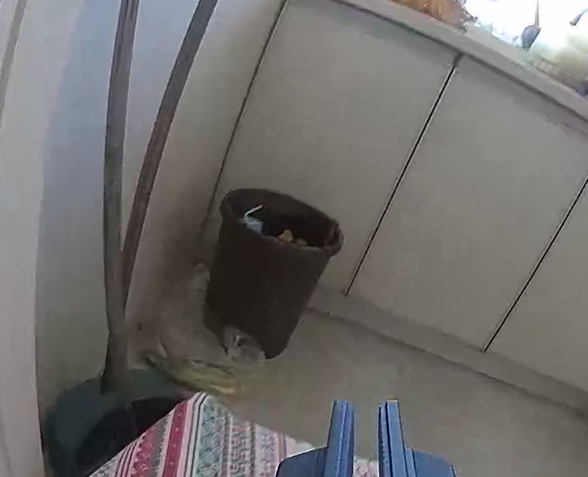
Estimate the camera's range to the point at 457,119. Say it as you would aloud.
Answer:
Forty inches
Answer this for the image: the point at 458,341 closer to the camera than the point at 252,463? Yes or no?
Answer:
No
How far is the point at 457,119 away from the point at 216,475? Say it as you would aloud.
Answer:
Thirty-four inches
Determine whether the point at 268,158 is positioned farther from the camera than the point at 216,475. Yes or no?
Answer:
Yes
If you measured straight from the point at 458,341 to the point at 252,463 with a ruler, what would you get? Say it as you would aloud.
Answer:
Thirty-five inches
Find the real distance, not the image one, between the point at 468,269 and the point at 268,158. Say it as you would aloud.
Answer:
Twenty-one inches
